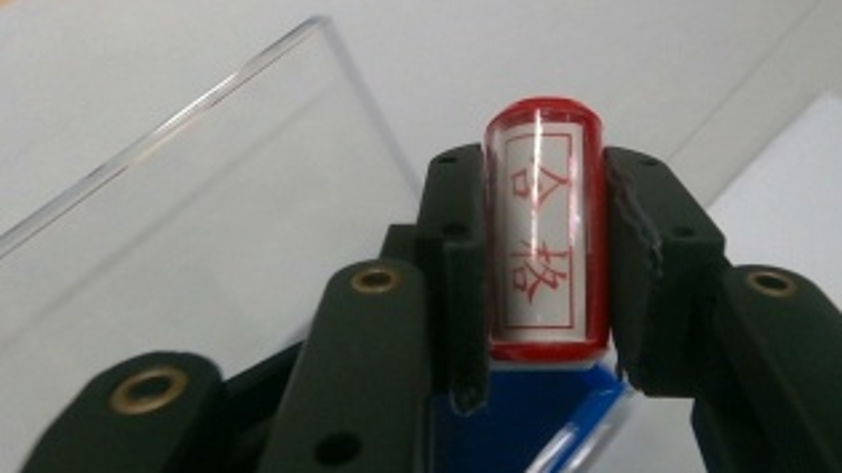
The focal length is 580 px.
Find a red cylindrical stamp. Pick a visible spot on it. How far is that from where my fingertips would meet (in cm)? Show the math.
Where the fingertips would meet: pixel (528, 226), depth: about 10.8 cm
Red cylindrical stamp: pixel (546, 308), depth: about 10.1 cm
Ahead = object depth - fingertip depth = 10.1 - 10.8 = -0.7 cm
Right of the fingertips: about 0.3 cm
Down from the fingertips: about 1.5 cm
Total distance = sqrt(ahead^2 + right^2 + down^2) = sqrt((-0.7)^2 + 0.3^2 + 1.5^2) = 1.7 cm
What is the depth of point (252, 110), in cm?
25.4
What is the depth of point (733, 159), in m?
0.237
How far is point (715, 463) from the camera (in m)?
0.081
